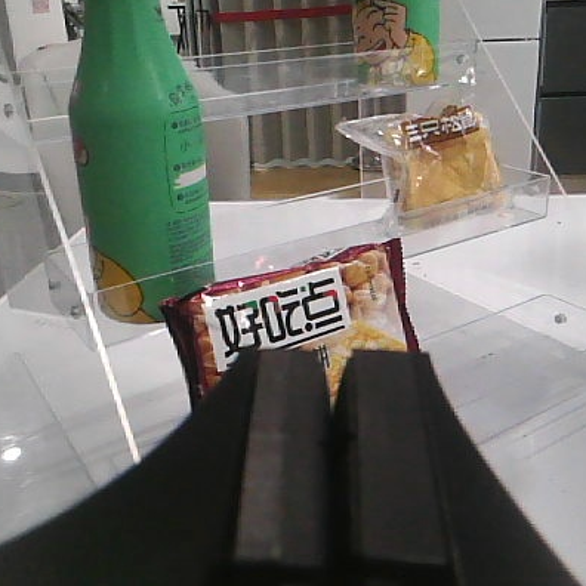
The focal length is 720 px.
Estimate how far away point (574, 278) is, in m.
0.67
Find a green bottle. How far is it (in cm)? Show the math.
Location: (138, 142)
Opposite edges: (71, 124), (199, 105)
Apparent span = √((199 − 71)² + (124 − 105)²) = 129 px
Physical span ≈ 6.2 cm
Depth = focal length × physical span / apparent span = 720 × 6.2 / 129 = 34.6 cm
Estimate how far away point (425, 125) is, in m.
0.48
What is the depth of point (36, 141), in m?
0.40
